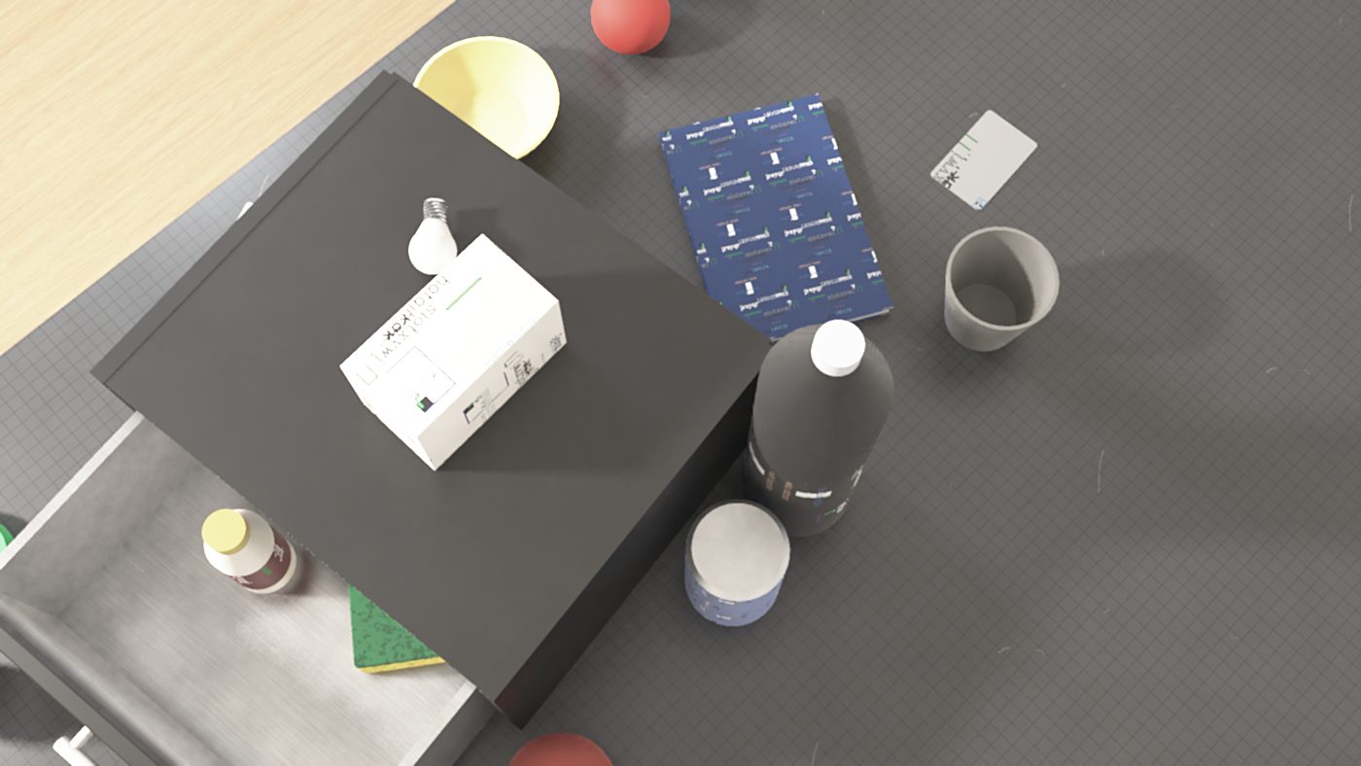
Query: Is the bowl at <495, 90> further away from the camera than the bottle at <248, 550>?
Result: yes
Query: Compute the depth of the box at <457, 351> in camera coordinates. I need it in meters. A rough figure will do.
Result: 0.90
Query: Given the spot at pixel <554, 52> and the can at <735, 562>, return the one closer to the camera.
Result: can at <735, 562>
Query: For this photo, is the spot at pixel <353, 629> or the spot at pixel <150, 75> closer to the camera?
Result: spot at pixel <353, 629>
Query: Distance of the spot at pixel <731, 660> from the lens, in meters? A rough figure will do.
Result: 1.09
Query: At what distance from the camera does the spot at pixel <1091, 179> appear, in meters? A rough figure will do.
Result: 1.23
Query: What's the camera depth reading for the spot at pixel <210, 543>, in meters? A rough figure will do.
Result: 0.99
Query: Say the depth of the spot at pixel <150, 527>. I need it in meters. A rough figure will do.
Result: 1.11
